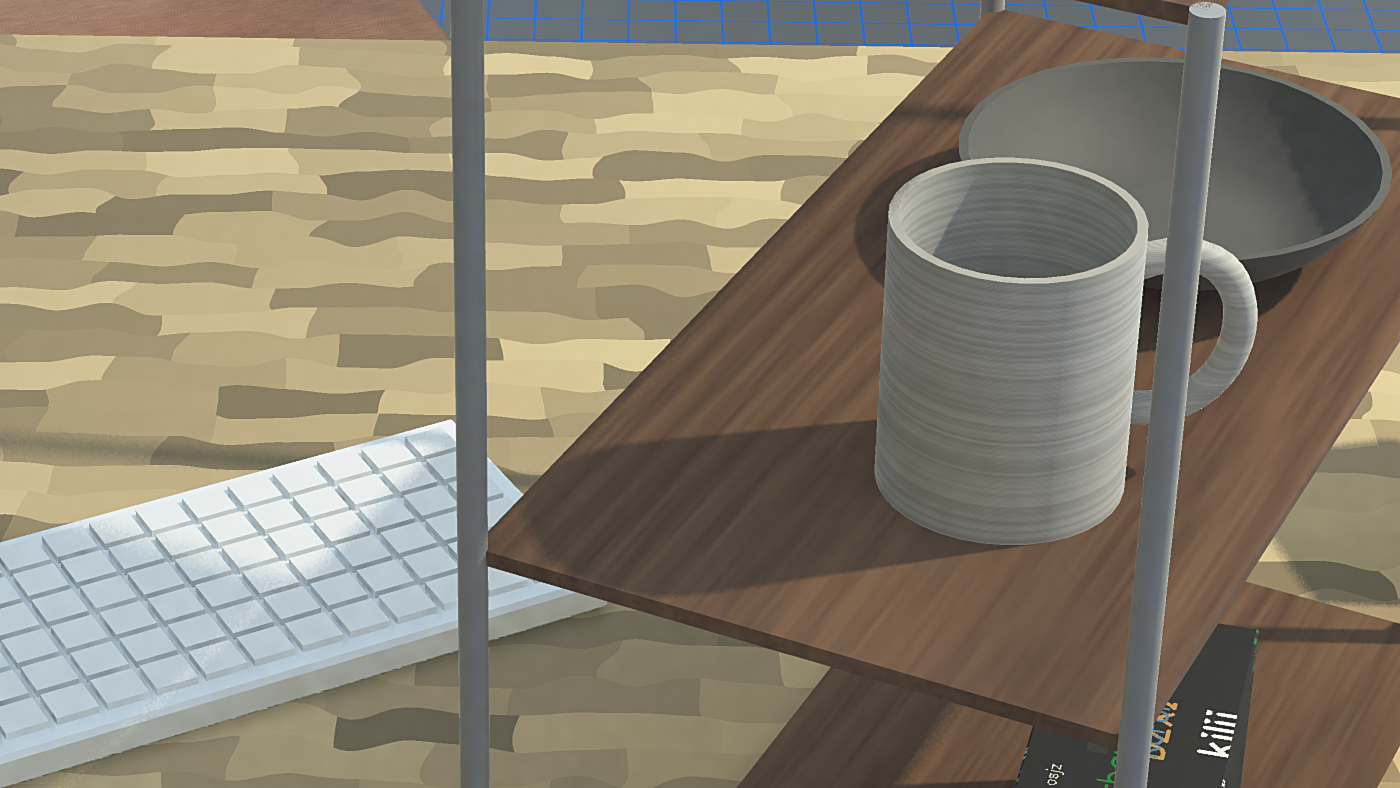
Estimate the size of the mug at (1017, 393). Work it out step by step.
True size ≈ 11.2 cm
Opposite edges: (1009, 544), (1031, 159)
Size in pixels = √((1031 - 1009)² + (544 - 159)²) = 386 px
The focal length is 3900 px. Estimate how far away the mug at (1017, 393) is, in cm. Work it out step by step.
Distance from the camera = focal length × true size / size in pixels = 3900 × 11.2 / 386 = 113.2 cm
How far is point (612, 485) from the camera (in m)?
1.140
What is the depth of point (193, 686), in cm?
140.0
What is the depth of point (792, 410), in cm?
117.7
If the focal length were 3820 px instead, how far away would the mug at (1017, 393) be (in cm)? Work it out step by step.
Distance from the camera = focal length × true size / size in pixels = 3820 × 11.2 / 386 = 110.8 cm
